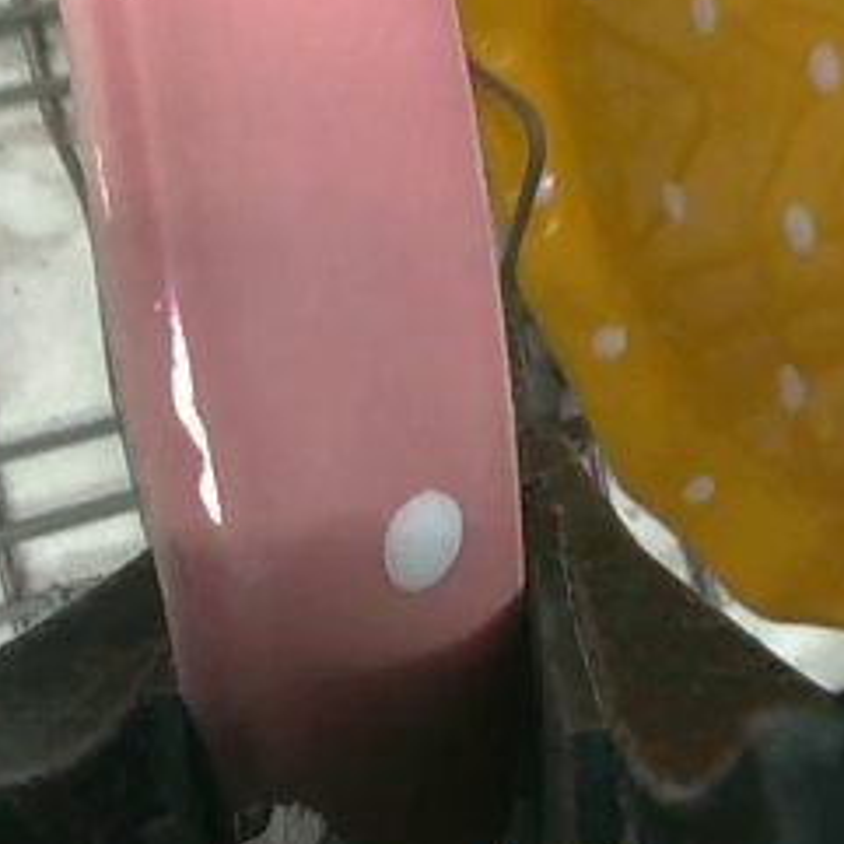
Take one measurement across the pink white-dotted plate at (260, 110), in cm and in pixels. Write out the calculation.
Physical span ≈ 2.7 cm
Opposite edges: (92, 185), (471, 120)
Span in the image = √((471 − 92)² + (185 − 120)²) = 385 px
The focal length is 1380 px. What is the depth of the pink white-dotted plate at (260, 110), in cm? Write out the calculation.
Distance = focal length × physical span ÷ span in the image = 1380 × 2.7 ÷ 385 = 9.7 cm
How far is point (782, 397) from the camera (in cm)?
24.1
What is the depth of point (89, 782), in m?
0.064
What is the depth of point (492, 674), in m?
0.103
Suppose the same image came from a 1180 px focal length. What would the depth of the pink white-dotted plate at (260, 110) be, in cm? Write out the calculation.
Distance = focal length × physical span ÷ span in the image = 1180 × 2.7 ÷ 385 = 8.3 cm
